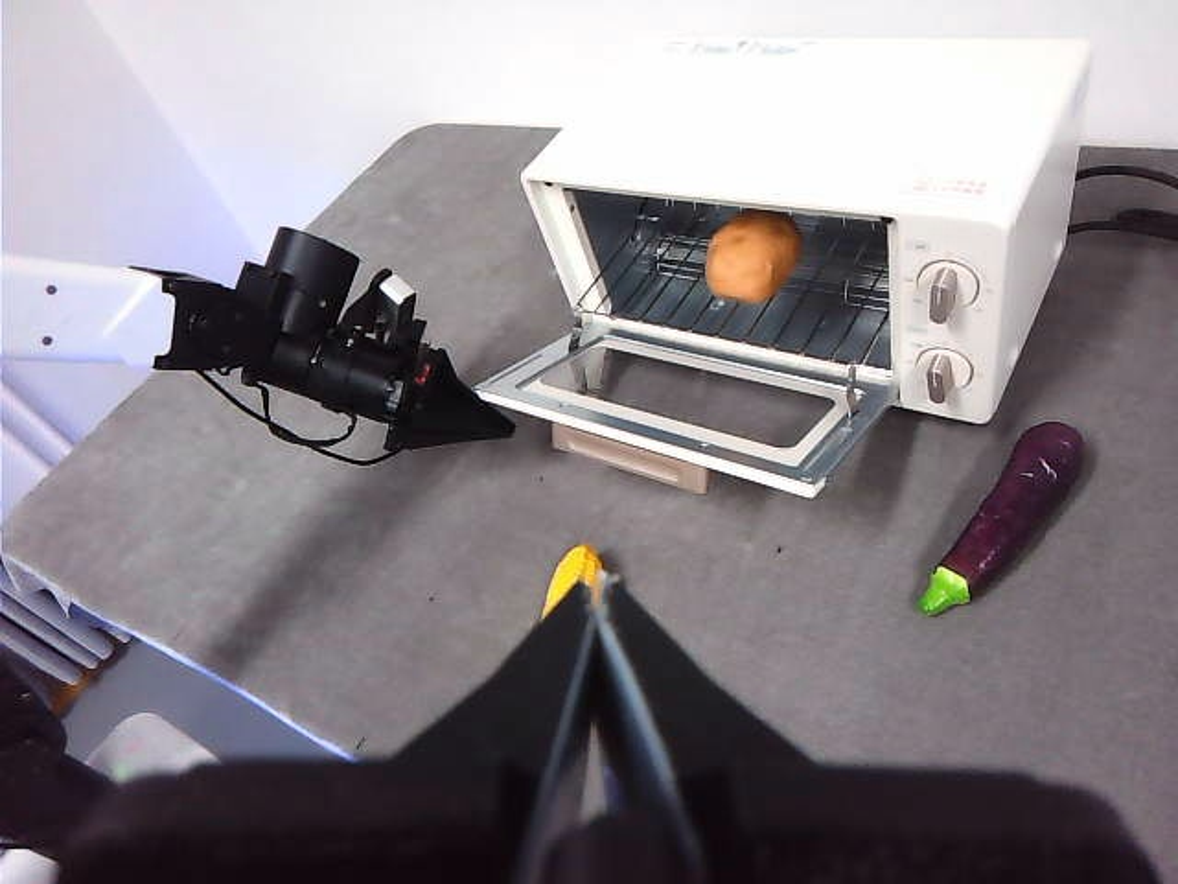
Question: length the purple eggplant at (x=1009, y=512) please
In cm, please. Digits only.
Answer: 15.2

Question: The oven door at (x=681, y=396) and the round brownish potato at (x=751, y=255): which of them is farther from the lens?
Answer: oven door

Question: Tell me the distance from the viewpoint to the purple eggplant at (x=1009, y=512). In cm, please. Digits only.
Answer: 54.0

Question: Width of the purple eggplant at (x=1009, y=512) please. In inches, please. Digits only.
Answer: 1.5

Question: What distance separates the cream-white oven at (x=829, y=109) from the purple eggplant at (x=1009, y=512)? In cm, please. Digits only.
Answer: 30.2

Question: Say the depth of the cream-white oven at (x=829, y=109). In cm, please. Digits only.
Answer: 58.7

